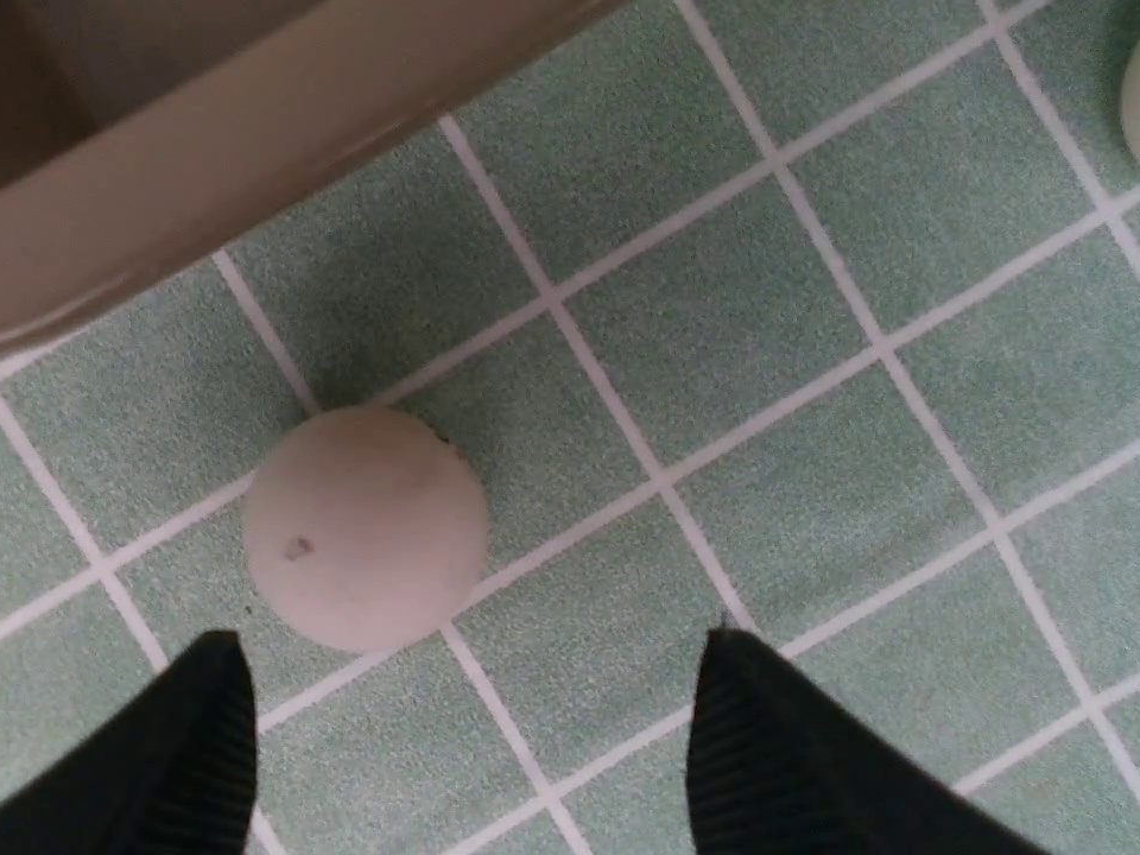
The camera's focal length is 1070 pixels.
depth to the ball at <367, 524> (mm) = 155
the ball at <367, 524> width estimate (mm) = 37
